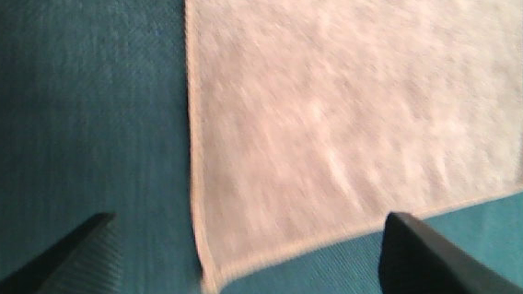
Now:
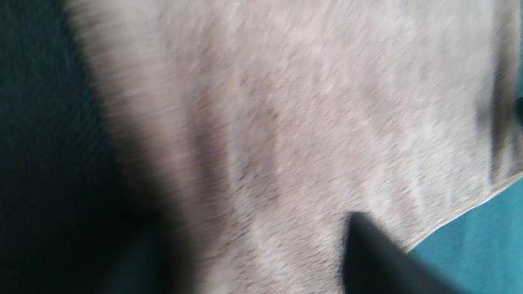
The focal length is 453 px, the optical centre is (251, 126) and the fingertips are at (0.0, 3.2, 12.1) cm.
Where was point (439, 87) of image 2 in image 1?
[462, 95]
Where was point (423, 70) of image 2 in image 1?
[448, 80]
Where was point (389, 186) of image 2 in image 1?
[423, 158]
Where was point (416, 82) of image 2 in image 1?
[444, 87]
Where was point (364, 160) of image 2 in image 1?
[404, 133]
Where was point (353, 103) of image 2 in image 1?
[397, 90]
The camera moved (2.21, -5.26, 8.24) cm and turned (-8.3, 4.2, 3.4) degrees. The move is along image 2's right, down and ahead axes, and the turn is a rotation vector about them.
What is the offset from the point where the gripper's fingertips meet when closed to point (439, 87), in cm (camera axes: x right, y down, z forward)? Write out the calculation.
Match in image 1: (462, 95)
Lens distortion: small
Corrected for the turn = (462, 95) rotated by (8.3, -4.2, -3.4) degrees = (423, 18)
Shift in y = 18 - 87 = -69 px
Pixels from centre = 18 - 126 = -108 px
Depth = (focal length * move down - pixels from centre * move ahead) / shift = (453 * (-5.26) - (-108) * 8.24) / (-69) = (-2382.78 - (-889.92)) / (-69) = -1492.86 / (-69) = 21.6 cm
Right of the camera = (x - centre x) * depth / focal length = (439 - 251) * 21.6 / 453 = 9.0 cm
Down from the camera = (y - centre y) * depth / focal length = (87 - 126) * 21.6 / 453 = -1.9 cm
Offset = (right, down, depth) - fingertips = (9.0, -1.9, 21.6) - (0.0, 3.2, 12.1) = (9.0, -5.1, 9.5) cm
Is that point where the fingertips would close? no
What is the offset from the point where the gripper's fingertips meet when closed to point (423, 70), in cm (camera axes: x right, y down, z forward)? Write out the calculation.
Match in image 1: (448, 80)
Lens distortion: small
Corrected for the turn = (448, 80) rotated by (8.3, -4.2, -3.4) degrees = (409, 4)
Shift in y = 4 - 70 = -66 px
Pixels from centre = 4 - 126 = -122 px
Depth = (focal length * move down - pixels from centre * move ahead) / shift = (453 * (-5.26) - (-122) * 8.24) / (-66) = (-2382.78 - (-1005.28)) / (-66) = -1377.5 / (-66) = 20.9 cm
Right of the camera = (x - centre x) * depth / focal length = (423 - 251) * 20.9 / 453 = 7.9 cm
Down from the camera = (y - centre y) * depth / focal length = (70 - 126) * 20.9 / 453 = -2.6 cm
Offset = (right, down, depth) - fingertips = (7.9, -2.6, 20.9) - (0.0, 3.2, 12.1) = (7.9, -5.8, 8.8) cm
Is that point where the fingertips would close? no
